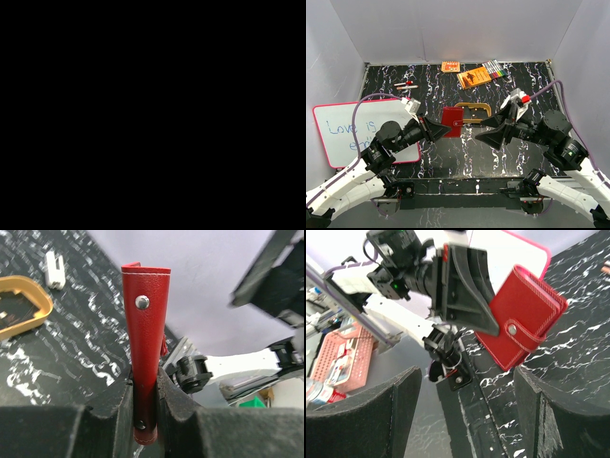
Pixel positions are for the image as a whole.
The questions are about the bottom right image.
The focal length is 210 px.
How much is the distance from the point at (350, 408) to the point at (467, 436)? (Unit: inches) Leave out the unit. 18.5
Which of these is closer to the viewer: the point at (479, 311) or the point at (357, 366)? point at (479, 311)
What depth does the camera see the point at (545, 399) at? (Unit: inches) Leave out the unit. 3.1
Seen from the camera, which is farther off, the point at (350, 408) or the point at (565, 293)? point at (565, 293)
Please report the distance between the lens and the point at (467, 436). (Unit: inches) Leave out the unit. 19.5
Tell me how far it is between the point at (455, 273) and the point at (357, 366). (Unit: inches) Leave out the unit. 27.2
